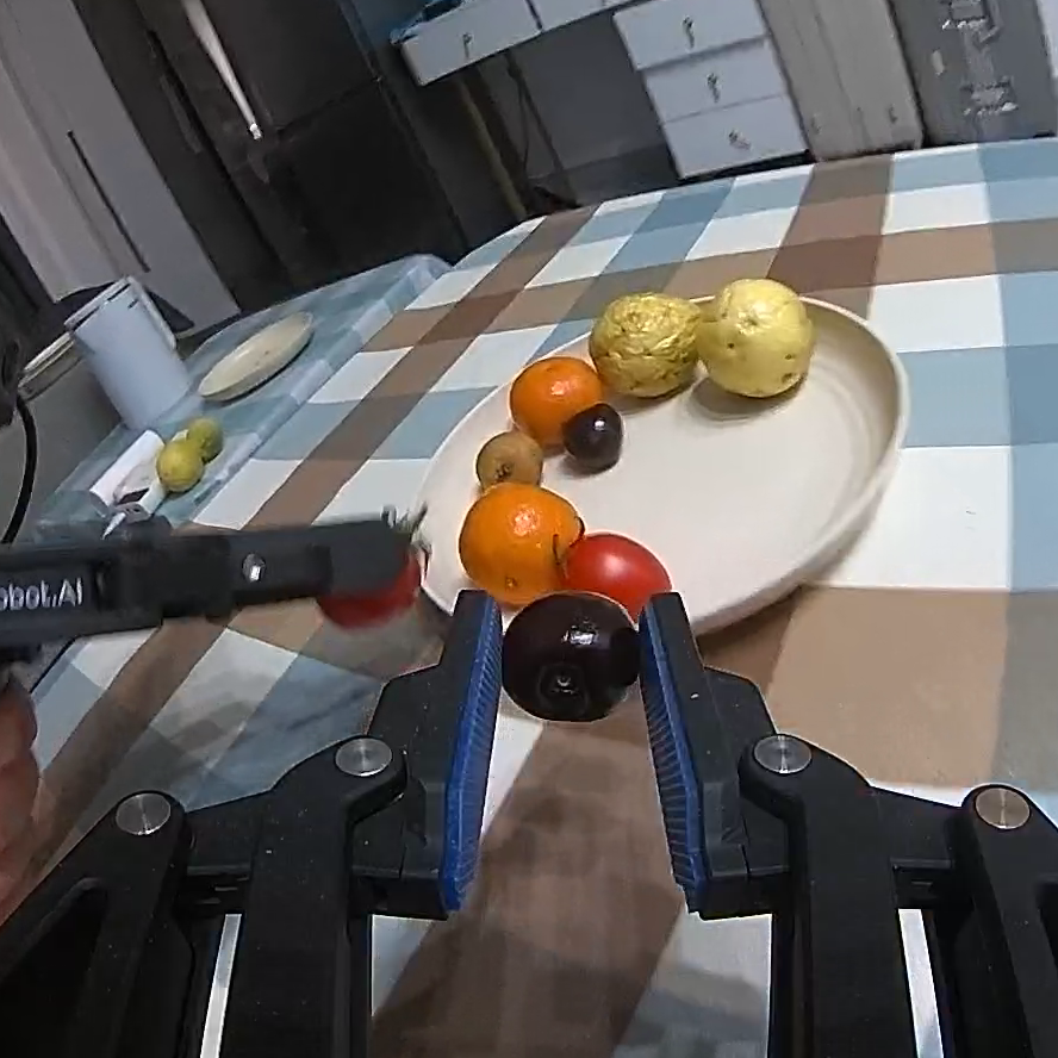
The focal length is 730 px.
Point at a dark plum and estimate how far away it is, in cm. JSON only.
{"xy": [571, 654], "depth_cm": 12.1}
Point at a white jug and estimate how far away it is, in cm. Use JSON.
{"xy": [132, 354], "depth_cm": 103.0}
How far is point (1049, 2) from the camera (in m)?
1.48
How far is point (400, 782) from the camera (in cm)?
7.5
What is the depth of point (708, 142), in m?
1.75
